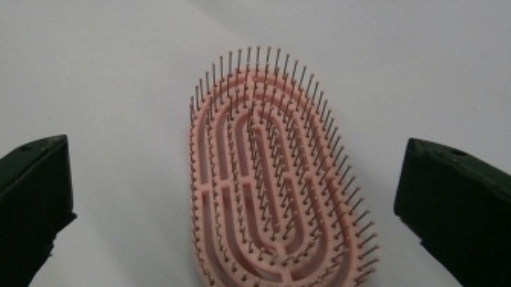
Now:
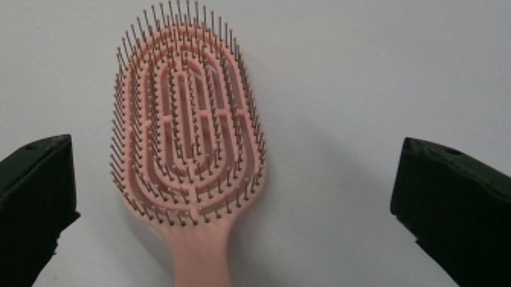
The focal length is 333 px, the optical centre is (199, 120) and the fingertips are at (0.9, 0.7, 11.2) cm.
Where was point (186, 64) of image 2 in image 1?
[264, 116]
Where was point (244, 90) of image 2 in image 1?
[329, 149]
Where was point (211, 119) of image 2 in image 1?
[296, 184]
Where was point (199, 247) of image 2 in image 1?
out of view
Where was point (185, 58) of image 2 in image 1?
[261, 109]
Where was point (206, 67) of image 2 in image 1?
[286, 120]
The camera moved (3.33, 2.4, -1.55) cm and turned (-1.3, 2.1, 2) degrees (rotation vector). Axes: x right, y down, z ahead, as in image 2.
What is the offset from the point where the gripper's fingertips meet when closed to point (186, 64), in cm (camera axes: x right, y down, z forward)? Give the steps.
Same point in image 1: (264, 116)
Lens distortion: small
Corrected for the turn = (264, 116) rotated by (1.3, -2.1, -2) degrees = (251, 106)
Shift in x = 251 - 186 = 65 px
Pixels from centre = 251 - 199 = 52 px
Depth = (focal length * move right - pixels from centre * move ahead) / shift = (333 * 3.33 - 52 * (-1.55)) / 65 = (1108.89 - (-80.6)) / 65 = 1189.49 / 65 = 18.3 cm
Right of the camera = (x - centre x) * depth / focal length = (186 - 199) * 18.3 / 333 = -0.7 cm
Down from the camera = (y - centre y) * depth / focal length = (64 - 120) * 18.3 / 333 = -3.1 cm
From the fingertips = (right, down, depth) - fingertips = (-0.7, -3.1, 18.3) - (0.9, 0.7, 11.2) = (-1.6, -3.8, 7.1) cm
Would closing now pinch that exact spot? no
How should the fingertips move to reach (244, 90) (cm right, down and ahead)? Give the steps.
Same point in image 1: (329, 149)
Lens distortion: small
Corrected for the turn = (329, 149) rotated by (1.3, -2.1, -2) degrees = (316, 137)
Shift in x = 316 - 244 = 72 px
Pixels from centre = 316 - 199 = 117 px
Depth = (focal length * move right - pixels from centre * move ahead) / shift = (333 * 3.33 - 117 * (-1.55)) / 72 = (1108.89 - (-181.35)) / 72 = 1290.24 / 72 = 17.9 cm
Right of the camera = (x - centre x) * depth / focal length = (244 - 199) * 17.9 / 333 = 2.4 cm
Down from the camera = (y - centre y) * depth / focal length = (90 - 120) * 17.9 / 333 = -1.6 cm
From the fingertips = (right, down, depth) - fingertips = (2.4, -1.6, 17.9) - (0.9, 0.7, 11.2) = (1.5, -2.3, 6.7) cm
Would closing now pinch that exact spot? no
